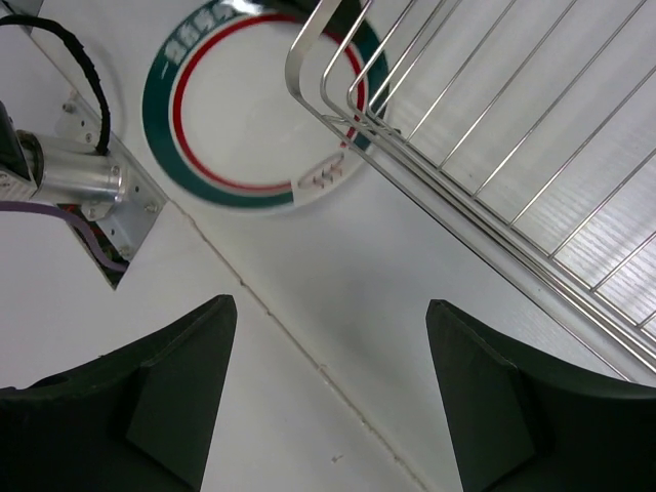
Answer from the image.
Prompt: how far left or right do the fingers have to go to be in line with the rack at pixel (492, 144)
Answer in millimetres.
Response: Right: 113mm

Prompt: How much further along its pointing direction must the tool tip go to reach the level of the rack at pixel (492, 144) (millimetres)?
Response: ~155mm

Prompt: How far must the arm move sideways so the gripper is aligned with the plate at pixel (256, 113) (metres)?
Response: Left: 0.065m

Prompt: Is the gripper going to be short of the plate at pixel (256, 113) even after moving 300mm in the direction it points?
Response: No

